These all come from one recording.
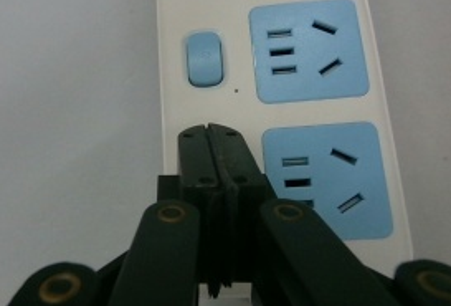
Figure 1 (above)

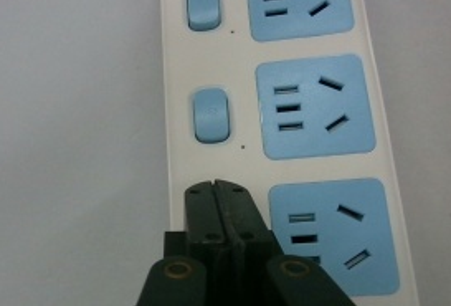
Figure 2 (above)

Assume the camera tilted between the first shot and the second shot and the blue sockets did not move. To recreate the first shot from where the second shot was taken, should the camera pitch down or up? Down
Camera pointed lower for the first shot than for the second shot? Yes
